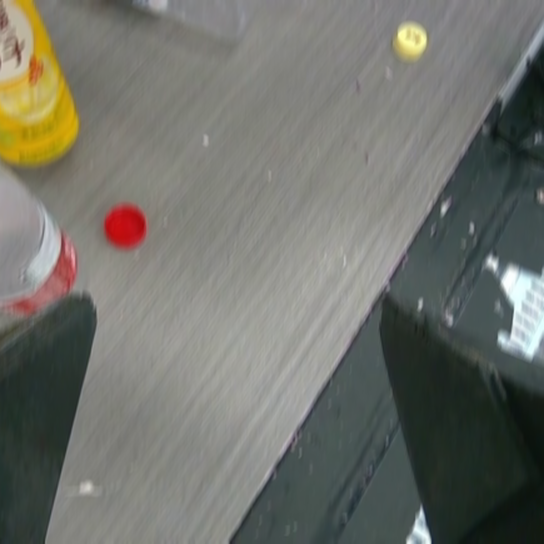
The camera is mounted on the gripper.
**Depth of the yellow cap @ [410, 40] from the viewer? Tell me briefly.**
Somewhere near 17.9 in.

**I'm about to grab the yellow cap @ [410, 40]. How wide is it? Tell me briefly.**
Probably around 1.2 in.

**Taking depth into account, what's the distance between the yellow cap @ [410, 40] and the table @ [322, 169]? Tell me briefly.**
Looks like 6.3 in.

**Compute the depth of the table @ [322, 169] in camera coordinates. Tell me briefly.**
About 16.4 in.

